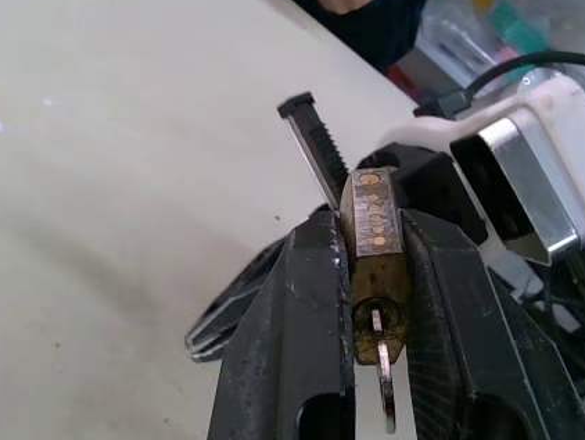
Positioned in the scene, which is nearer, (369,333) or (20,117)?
(369,333)

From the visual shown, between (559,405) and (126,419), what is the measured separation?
0.156 metres

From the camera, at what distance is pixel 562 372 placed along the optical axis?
6.5cm

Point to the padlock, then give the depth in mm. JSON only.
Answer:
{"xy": [373, 246], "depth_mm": 90}

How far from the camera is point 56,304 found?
0.196 meters

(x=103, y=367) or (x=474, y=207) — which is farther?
(x=103, y=367)

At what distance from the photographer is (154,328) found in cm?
21.6

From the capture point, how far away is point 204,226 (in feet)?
0.899

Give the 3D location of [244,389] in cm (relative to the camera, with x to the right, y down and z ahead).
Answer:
(-0.5, 1.9, 6.4)

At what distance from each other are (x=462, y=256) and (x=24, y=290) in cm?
16.3

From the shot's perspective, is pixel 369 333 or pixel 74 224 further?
pixel 74 224

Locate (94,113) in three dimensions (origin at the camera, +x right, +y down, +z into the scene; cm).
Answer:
(-9.9, -5.4, 27.7)

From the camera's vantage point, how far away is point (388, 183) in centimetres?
10.7

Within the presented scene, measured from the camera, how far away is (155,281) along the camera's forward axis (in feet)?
0.763

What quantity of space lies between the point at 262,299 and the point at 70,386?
0.132 m

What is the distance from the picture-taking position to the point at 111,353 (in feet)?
0.648

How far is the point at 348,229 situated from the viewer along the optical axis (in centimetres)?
9.8

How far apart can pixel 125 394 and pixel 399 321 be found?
132 mm
